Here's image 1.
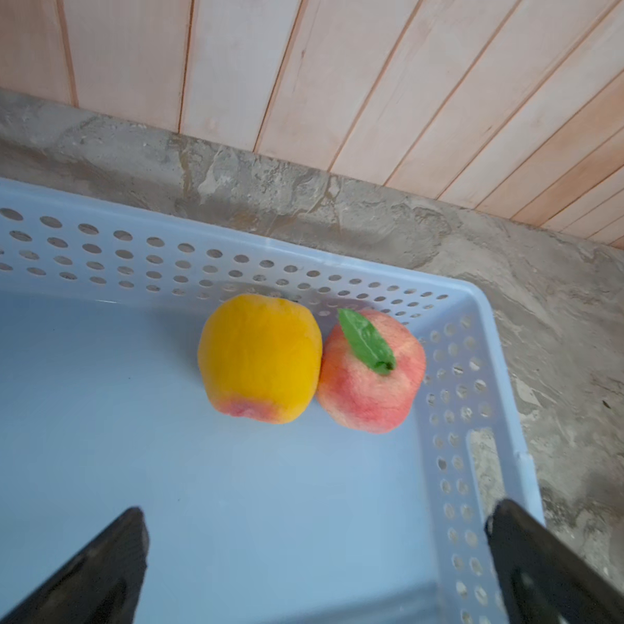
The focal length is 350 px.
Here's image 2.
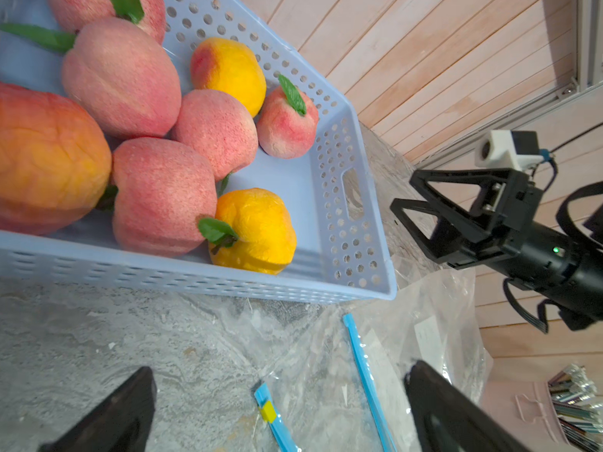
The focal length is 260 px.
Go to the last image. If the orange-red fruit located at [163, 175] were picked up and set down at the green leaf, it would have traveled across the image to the right.
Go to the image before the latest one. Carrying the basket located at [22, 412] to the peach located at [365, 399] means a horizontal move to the right in the frame.
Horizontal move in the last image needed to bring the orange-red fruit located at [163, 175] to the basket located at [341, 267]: right.
